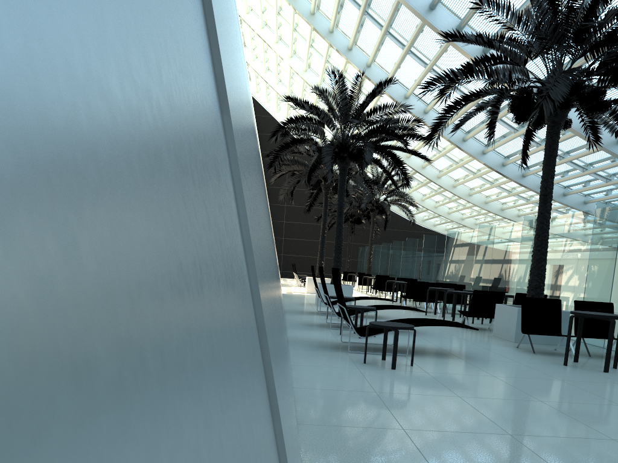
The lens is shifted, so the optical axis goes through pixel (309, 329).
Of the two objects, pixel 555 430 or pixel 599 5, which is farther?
pixel 599 5

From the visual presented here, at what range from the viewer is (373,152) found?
1512 cm

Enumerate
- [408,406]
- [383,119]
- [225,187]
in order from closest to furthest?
1. [225,187]
2. [408,406]
3. [383,119]

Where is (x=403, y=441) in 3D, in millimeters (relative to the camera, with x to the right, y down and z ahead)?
(657, 782, 3661)

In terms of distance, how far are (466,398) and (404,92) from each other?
61.6ft

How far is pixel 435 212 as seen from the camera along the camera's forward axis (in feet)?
110

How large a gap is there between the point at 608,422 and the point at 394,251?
22454 millimetres

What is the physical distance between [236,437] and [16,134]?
45 cm

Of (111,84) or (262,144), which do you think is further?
(262,144)

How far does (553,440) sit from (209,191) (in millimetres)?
3911

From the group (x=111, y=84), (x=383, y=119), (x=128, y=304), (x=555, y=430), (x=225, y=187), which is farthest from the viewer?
(x=383, y=119)

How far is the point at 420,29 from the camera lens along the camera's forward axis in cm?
1589

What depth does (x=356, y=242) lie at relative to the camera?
40049mm

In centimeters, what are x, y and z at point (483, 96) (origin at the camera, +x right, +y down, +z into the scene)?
(338, -452, 1021)

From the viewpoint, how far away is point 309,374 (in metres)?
5.67

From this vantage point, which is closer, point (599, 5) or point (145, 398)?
point (145, 398)

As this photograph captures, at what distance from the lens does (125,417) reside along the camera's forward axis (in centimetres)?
23

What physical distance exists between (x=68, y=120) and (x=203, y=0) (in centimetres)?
115

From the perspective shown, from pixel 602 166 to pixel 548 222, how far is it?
389 inches

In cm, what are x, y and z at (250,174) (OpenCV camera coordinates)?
(-22, -59, 200)

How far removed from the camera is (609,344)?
7078mm

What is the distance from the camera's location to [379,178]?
91.8ft

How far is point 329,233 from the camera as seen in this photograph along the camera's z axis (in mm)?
39837
